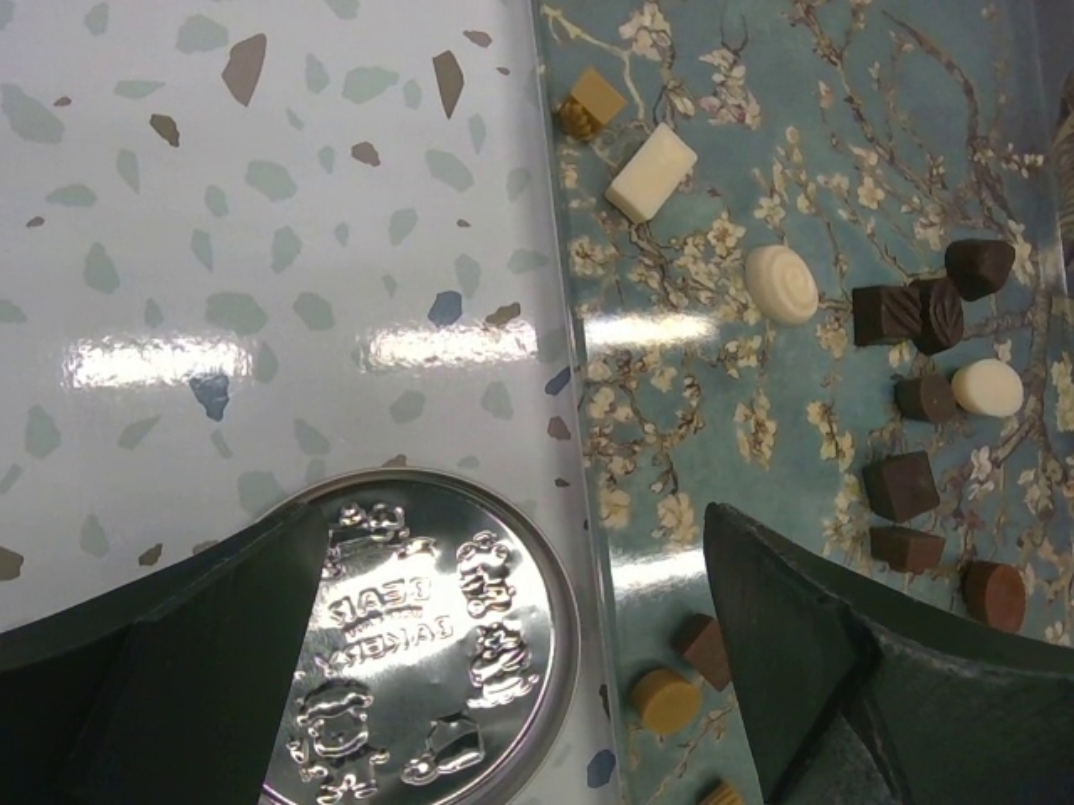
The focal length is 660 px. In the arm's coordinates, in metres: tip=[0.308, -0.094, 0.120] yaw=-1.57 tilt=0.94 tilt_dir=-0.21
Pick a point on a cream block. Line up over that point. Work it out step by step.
Cream block: pixel (662, 163)
Where the gripper would land: (447, 491)
Gap right in the picture ~ 0.080 m
Gap up in the picture ~ 0.129 m
Picture right, in the arm's axes = (cos(yaw), sin(yaw)) = (cos(-1.57), sin(-1.57)) = (0.001, -1.000)
Picture up, in the arm's axes = (-sin(yaw), cos(yaw)) = (1.000, 0.001)
Move = gap right * picture right + gap up * picture up = 0.080 * (0.001, -1.000) + 0.129 * (1.000, 0.001) = (0.129, -0.080) m
Goal = tip + move = (0.308, -0.094) + (0.129, -0.080) = (0.437, -0.174) m
Length of the move = sqrt(0.129**2 + (-0.080)**2) = 0.152 m
Lined up already (within 0.02 m)? 0.152 >= 0.02, so no
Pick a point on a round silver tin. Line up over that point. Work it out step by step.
Round silver tin: pixel (438, 669)
Where the gripper would land: (447, 491)
Gap right in the picture ~ -0.001 m
Gap up in the picture ~ -0.068 m
Picture right, in the arm's axes = (cos(yaw), sin(yaw)) = (cos(-1.57), sin(-1.57)) = (0.001, -1.000)
Picture up, in the arm's axes = (-sin(yaw), cos(yaw)) = (1.000, 0.001)
Move = gap right * picture right + gap up * picture up = -0.001 * (0.001, -1.000) + (-0.068) * (1.000, 0.001) = (-0.068, 0.001) m
Goal = tip + move = (0.308, -0.094) + (-0.068, 0.001) = (0.240, -0.093) m
Length of the move = sqrt((-0.068)**2 + 0.001**2) = 0.068 m
Lined up already (within 0.02 m)? 0.068 >= 0.02, so no
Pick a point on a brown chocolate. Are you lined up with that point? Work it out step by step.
Brown chocolate: pixel (900, 485)
Where the gripper would land: (447, 491)
Gap right in the picture ~ 0.197 m
Gap up in the picture ~ 0.000 m
Picture right, in the arm's axes = (cos(yaw), sin(yaw)) = (cos(-1.57), sin(-1.57)) = (0.001, -1.000)
Picture up, in the arm's axes = (-sin(yaw), cos(yaw)) = (1.000, 0.001)
Move = gap right * picture right + gap up * picture up = 0.197 * (0.001, -1.000) + 0.000 * (1.000, 0.001) = (0.000, -0.197) m
Goal = tip + move = (0.308, -0.094) + (0.000, -0.197) = (0.308, -0.291) m
Length of the move = sqrt(0.000**2 + (-0.197)**2) = 0.197 m
Lined up (within 0.02 m)? 0.197 >= 0.02, so no
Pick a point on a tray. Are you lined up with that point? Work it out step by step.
Tray: pixel (866, 133)
Where the gripper would land: (447, 491)
Gap right in the picture ~ 0.197 m
Gap up in the picture ~ 0.167 m
Picture right, in the arm's axes = (cos(yaw), sin(yaw)) = (cos(-1.57), sin(-1.57)) = (0.001, -1.000)
Picture up, in the arm's axes = (-sin(yaw), cos(yaw)) = (1.000, 0.001)
Move = gap right * picture right + gap up * picture up = 0.197 * (0.001, -1.000) + 0.167 * (1.000, 0.001) = (0.167, -0.197) m
Goal = tip + move = (0.308, -0.094) + (0.167, -0.197) = (0.475, -0.291) m
Length of the move = sqrt(0.167**2 + (-0.197)**2) = 0.258 m
Lined up (within 0.02 m)? 0.258 >= 0.02, so no
